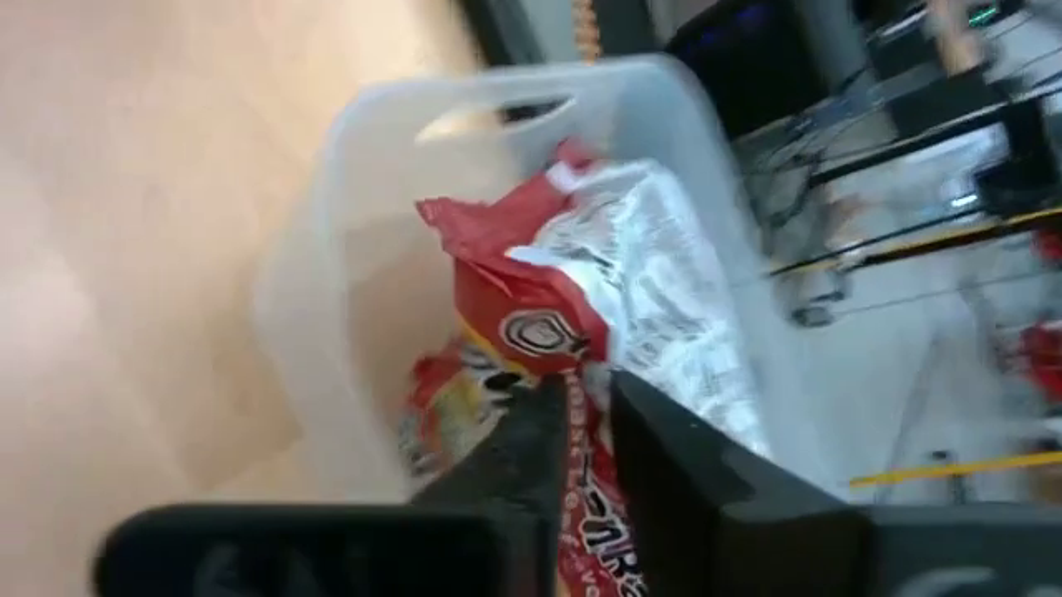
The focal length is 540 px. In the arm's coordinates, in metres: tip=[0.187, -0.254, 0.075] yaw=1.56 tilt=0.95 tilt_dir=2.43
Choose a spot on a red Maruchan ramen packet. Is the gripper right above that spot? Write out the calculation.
Red Maruchan ramen packet: pixel (533, 325)
Spot straight below the gripper: (393, 420)
Offset right in the image ≈ -0.017 m (measured parallel to the ground, though from here the point appears right of the landing spot)
Offset up in the image ≈ 0.010 m
Image right, in the arm's axes = (cos(yaw), sin(yaw)) = (cos(1.56), sin(1.56)) = (0.011, 1.000)
Image up, in the arm's axes = (-sin(yaw), cos(yaw)) = (-1.000, 0.011)
Move = offset right * image right + offset up * image up = -0.017 * (0.011, 1.000) + 0.010 * (-1.000, 0.011) = (-0.010, -0.017) m
Goal = tip + move = (0.187, -0.254) + (-0.010, -0.017) = (0.177, -0.271) m
Distance to move = sqrt((-0.010)^2 + (-0.017)^2) = 0.01972 m
Lined up (within 0.02 m)? 0.01972 < 0.02, so yes
